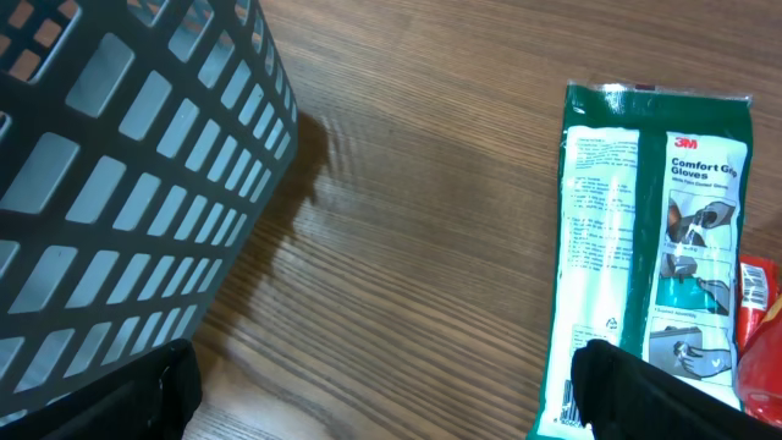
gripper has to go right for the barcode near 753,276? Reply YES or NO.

YES

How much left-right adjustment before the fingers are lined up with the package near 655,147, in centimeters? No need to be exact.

right: 20

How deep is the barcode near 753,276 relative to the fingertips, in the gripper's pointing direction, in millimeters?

171

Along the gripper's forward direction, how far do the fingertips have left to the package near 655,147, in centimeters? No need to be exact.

23

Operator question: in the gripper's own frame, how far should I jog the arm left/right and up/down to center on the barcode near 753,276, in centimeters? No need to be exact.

right: 27 / down: 9

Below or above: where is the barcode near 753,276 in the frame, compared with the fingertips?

above

